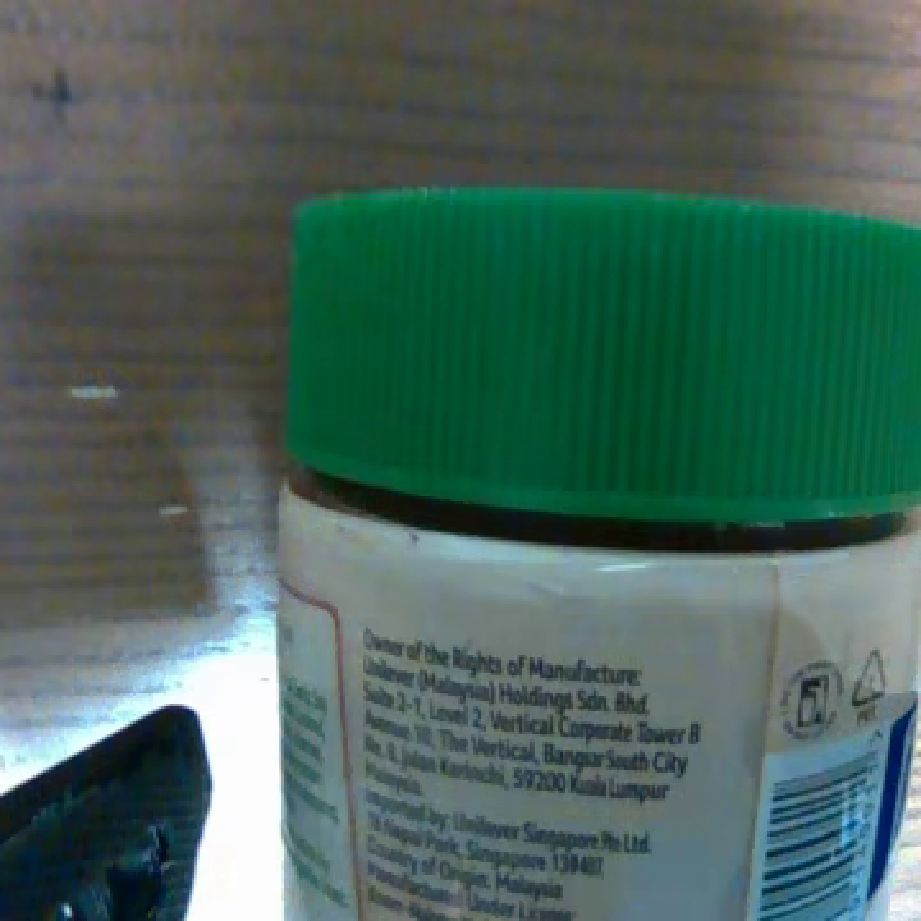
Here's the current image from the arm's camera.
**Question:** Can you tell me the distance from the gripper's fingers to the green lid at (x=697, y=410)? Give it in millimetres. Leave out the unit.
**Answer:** 54

